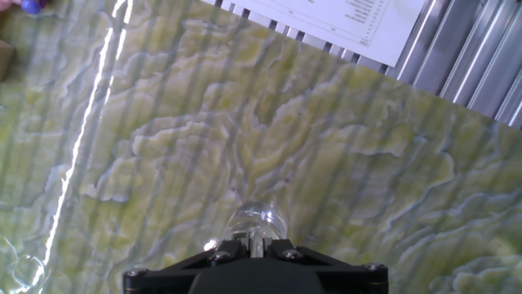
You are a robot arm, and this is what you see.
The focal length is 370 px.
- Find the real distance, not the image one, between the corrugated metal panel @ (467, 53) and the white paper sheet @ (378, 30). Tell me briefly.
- Straight-line distance, the corrugated metal panel @ (467, 53) to the white paper sheet @ (378, 30): 11.6 cm.
